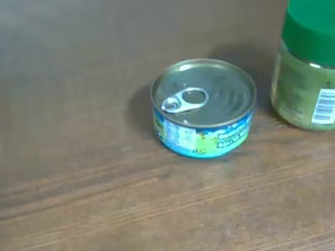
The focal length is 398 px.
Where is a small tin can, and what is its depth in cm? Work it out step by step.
Position in the image: (204, 108)
Edges: (154, 108), (253, 108)
Apparent size = 253 - 154 = 99 px
True size ≈ 6.8 cm
Distance = focal length * true size / apparent size = 398 * 6.8 / 99 = 27.3 cm
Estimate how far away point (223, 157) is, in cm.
28.7
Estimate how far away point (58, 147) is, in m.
0.310
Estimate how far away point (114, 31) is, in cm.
41.9
